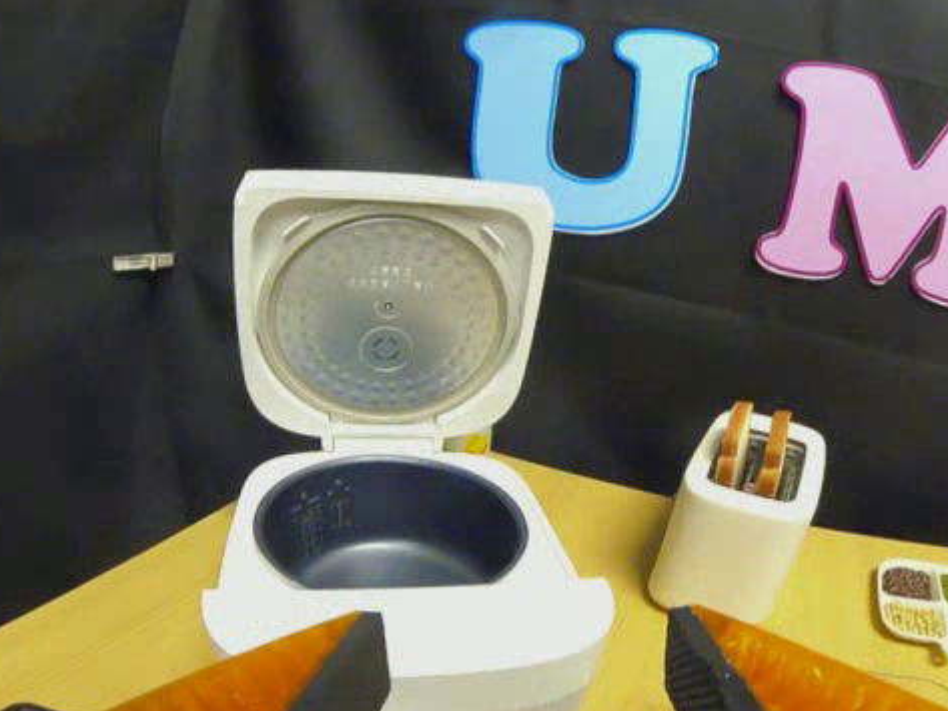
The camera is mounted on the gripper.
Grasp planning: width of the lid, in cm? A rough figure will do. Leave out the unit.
24
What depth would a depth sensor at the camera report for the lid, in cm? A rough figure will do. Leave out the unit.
48
